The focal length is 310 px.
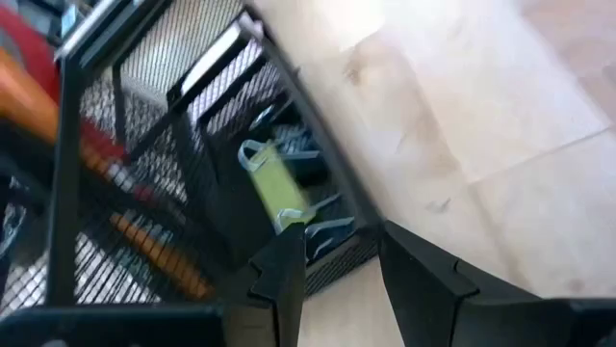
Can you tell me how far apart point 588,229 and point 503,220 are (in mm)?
22

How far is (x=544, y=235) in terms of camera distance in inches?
3.84

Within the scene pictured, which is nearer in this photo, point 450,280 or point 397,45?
point 450,280

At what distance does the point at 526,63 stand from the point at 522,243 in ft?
0.22

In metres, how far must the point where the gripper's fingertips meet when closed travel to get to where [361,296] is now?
0.03

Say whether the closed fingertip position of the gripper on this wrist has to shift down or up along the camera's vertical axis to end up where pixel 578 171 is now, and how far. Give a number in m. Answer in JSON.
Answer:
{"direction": "up", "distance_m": 0.021}

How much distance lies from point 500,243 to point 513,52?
72 millimetres

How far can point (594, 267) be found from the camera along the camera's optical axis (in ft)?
0.29

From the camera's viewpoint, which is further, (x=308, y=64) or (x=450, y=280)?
(x=308, y=64)

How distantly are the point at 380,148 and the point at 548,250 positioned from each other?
0.07m

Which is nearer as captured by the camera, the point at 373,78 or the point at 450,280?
the point at 450,280

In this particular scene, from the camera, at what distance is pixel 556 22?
112 millimetres

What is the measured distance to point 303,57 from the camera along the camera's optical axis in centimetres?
17.8

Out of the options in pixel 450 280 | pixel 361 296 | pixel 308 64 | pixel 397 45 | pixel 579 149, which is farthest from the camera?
pixel 308 64

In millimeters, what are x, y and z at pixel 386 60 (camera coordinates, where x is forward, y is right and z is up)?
(147, 36, 55)

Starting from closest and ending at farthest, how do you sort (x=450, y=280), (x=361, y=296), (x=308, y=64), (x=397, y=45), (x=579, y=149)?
(x=450, y=280)
(x=579, y=149)
(x=361, y=296)
(x=397, y=45)
(x=308, y=64)

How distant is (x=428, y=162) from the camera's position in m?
0.12

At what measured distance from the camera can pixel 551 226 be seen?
0.10 metres

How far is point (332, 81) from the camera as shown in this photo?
0.16m

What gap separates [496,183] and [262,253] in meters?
0.08

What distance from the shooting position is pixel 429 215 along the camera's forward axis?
4.65 inches

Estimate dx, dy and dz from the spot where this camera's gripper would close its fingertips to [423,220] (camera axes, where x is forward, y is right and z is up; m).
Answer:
(0.009, 0.033, 0.002)

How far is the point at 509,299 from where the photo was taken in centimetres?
5.7

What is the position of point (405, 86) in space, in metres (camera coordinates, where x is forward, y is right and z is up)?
(0.138, 0.042, 0.040)

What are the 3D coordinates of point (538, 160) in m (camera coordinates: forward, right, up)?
(0.104, 0.077, 0.005)

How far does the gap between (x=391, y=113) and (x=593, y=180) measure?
7.3cm

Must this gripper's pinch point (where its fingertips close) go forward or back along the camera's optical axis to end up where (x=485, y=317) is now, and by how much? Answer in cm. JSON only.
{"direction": "back", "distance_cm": 5.9}
